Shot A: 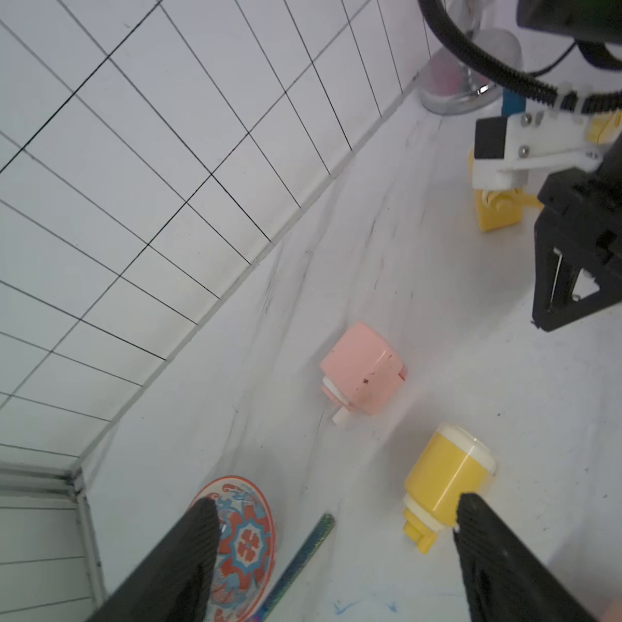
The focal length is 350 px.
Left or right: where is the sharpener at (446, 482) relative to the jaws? right
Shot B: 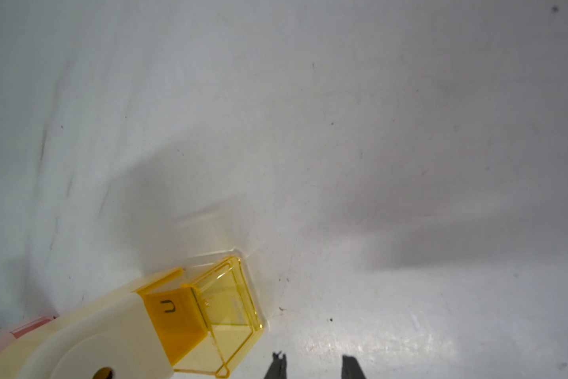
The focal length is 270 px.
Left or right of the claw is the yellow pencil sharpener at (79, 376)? left
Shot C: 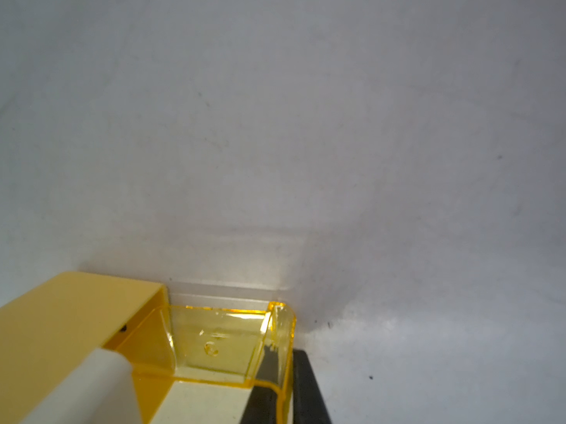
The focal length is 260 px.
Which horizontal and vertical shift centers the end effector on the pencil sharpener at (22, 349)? left: 3.1 inches, up: 0.8 inches
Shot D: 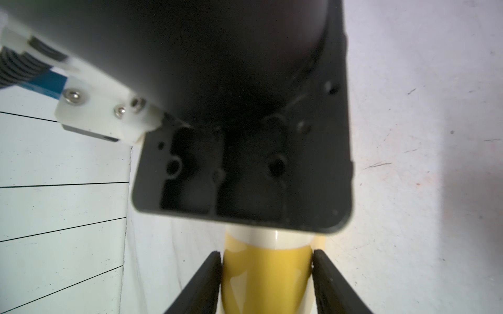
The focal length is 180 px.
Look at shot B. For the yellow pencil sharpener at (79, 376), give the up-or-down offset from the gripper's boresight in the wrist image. down: 0.5 inches
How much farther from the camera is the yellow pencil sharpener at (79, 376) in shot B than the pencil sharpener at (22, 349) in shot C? 1.3 inches
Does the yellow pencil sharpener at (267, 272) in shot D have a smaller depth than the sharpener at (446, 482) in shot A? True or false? true
